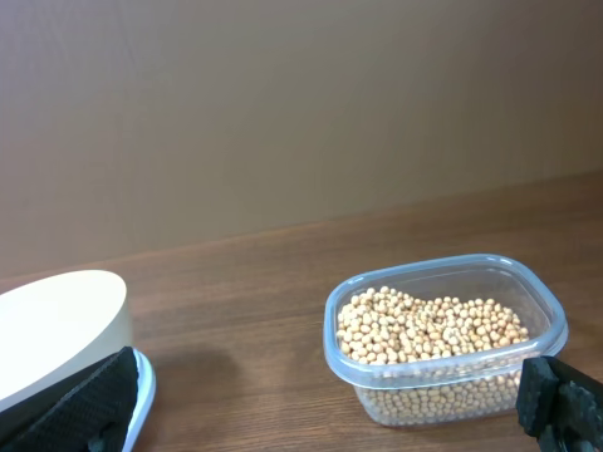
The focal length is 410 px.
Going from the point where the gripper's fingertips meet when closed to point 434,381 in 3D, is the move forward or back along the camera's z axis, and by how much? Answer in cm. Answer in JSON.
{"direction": "forward", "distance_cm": 14.2}

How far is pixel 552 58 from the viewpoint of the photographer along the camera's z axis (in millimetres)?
522

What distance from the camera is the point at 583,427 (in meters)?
0.071

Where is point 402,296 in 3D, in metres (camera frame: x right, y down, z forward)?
(0.084, 0.058, 0.329)

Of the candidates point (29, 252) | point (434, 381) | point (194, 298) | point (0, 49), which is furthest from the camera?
point (29, 252)

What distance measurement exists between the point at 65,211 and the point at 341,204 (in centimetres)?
42.3

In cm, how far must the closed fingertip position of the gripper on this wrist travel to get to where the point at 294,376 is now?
27.9

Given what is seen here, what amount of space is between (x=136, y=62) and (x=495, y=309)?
1.718 feet

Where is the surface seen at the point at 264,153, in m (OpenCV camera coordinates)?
(-0.052, -0.105, 0.600)

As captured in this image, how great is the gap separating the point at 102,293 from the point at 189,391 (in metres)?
0.119

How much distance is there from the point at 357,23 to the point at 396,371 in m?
0.445

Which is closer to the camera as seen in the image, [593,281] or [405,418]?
[405,418]

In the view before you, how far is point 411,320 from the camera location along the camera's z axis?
0.306 metres

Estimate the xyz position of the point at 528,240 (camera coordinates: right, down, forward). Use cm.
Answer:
(26.9, 1.7, 46.1)

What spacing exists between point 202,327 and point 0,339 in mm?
175

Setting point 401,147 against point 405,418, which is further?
point 401,147

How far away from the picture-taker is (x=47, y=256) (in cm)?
69.0

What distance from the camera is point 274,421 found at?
0.318 meters

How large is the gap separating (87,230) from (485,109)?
63.0 centimetres

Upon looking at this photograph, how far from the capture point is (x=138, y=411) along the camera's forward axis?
0.337 meters

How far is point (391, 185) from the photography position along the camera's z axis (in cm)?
61.3

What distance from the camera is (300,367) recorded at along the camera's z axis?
0.364 m

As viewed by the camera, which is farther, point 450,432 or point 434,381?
point 450,432

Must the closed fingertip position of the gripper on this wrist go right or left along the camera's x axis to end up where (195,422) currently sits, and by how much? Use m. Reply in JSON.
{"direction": "left", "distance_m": 0.093}

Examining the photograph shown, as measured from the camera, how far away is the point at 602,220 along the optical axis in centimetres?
46.3

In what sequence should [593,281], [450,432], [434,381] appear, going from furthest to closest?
[593,281] → [450,432] → [434,381]

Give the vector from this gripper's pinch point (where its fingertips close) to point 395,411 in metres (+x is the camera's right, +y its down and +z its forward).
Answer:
(0.056, 0.090, 0.175)
